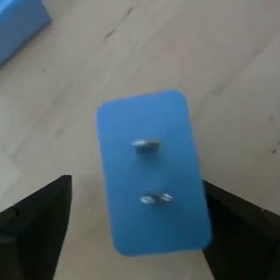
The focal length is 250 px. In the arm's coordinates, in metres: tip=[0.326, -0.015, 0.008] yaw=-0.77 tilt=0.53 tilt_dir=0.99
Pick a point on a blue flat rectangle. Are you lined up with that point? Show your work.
Blue flat rectangle: pixel (153, 175)
Spot straight below the gripper: (128, 186)
Gap right in the picture ≈ 0.009 m
Gap up in the picture ≈ 0.003 m
Picture right, in the arm's axes = (cos(yaw), sin(yaw)) = (cos(-0.77), sin(-0.77)) = (0.718, -0.696)
Picture up, in the arm's axes = (-sin(yaw), cos(yaw)) = (0.696, 0.718)
Move = gap right × picture right + gap up × picture up = 0.009 × (0.718, -0.696) + 0.003 × (0.696, 0.718) = (0.009, -0.004) m
Target = tip + move = (0.326, -0.015) + (0.009, -0.004) = (0.335, -0.019) m
Distance to move = √(0.009² + (-0.004)²) = 0.010 m
Lined up (within 0.02 m)? 0.010 < 0.02, so yes
